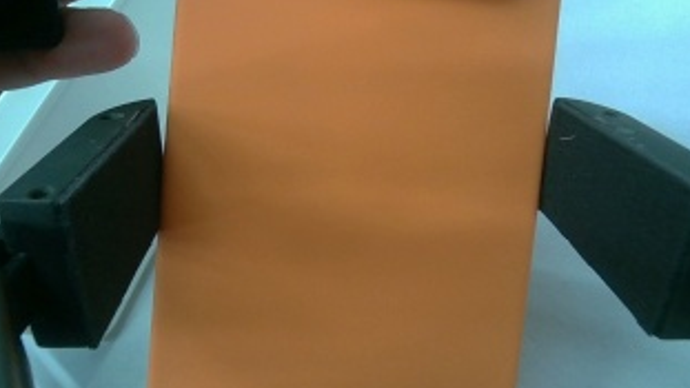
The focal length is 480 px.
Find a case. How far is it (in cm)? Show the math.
Position in the image: (360, 205)
Edges: (169, 123), (541, 150)
Span in the image = sqrt((541 - 169)^2 + (150 - 123)^2) = 373 px
Physical span: about 6.9 cm
Depth = focal length * physical span / span in the image = 480 * 6.9 / 373 = 8.9 cm
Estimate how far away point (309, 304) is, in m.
0.092
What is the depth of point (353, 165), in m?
0.091
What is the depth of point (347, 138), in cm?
9.9
